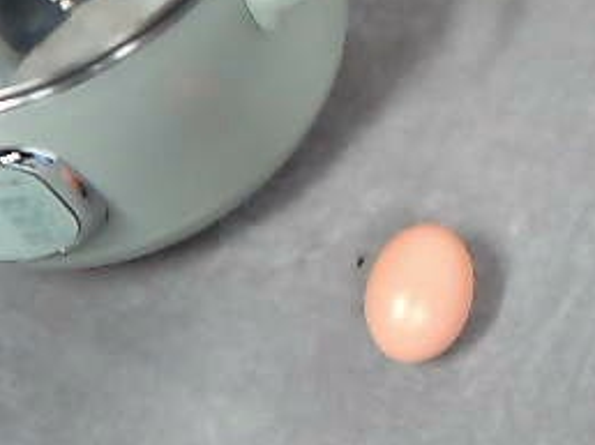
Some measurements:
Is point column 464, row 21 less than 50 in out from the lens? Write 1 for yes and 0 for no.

1

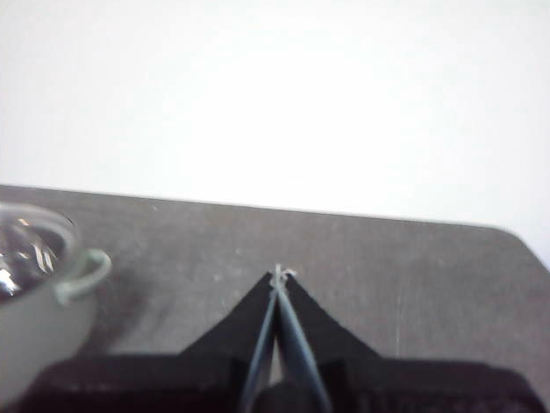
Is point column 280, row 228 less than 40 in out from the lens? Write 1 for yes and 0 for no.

1

